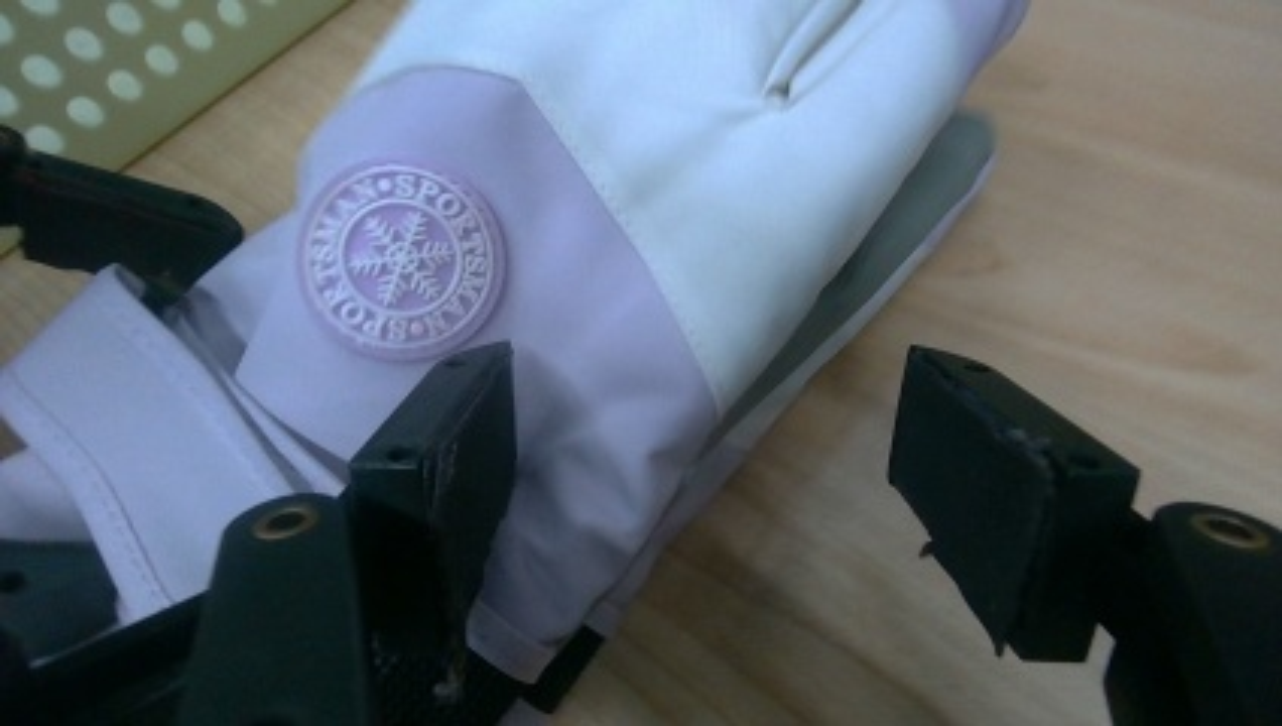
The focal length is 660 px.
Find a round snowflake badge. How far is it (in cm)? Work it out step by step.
Position in the image: (403, 243)
Opposite edges: (303, 261), (500, 261)
Apparent span = 500 - 303 = 197 px
Physical span ~ 2.6 cm
Depth = focal length * physical span / apparent span = 660 * 2.6 / 197 = 8.7 cm
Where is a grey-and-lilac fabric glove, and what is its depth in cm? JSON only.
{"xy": [603, 173], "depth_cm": 9.5}
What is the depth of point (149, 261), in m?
0.142
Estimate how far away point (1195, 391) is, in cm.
13.4
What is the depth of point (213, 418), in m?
0.085
